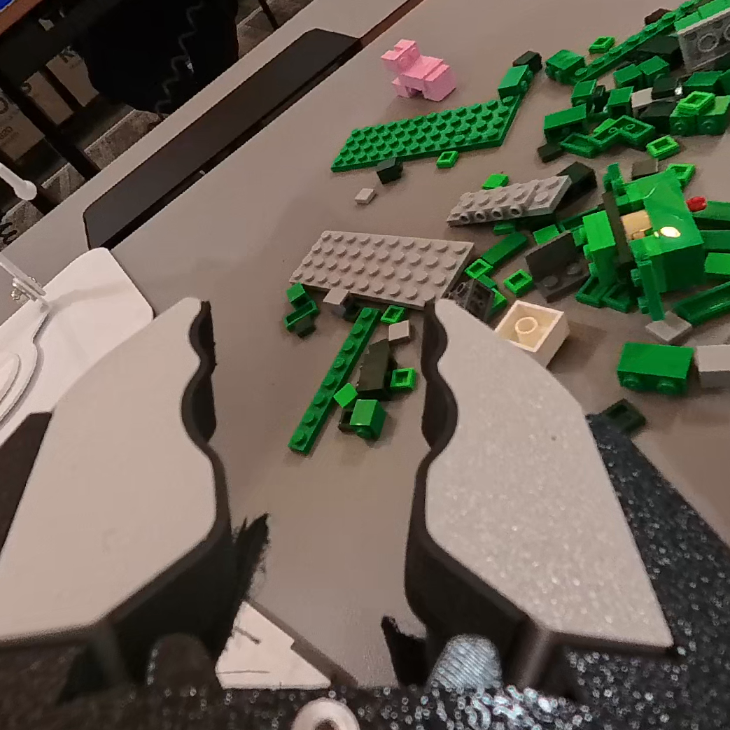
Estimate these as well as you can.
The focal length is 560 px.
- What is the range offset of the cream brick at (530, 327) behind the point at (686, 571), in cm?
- 10.5 centimetres
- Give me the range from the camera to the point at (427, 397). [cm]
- 10.6 centimetres
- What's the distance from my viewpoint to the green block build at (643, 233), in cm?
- 16.9 centimetres
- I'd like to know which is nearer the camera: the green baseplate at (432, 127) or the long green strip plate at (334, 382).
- The long green strip plate
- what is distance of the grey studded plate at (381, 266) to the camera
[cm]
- 23.1 centimetres
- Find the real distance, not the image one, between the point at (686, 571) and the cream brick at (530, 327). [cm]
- 11.2 centimetres
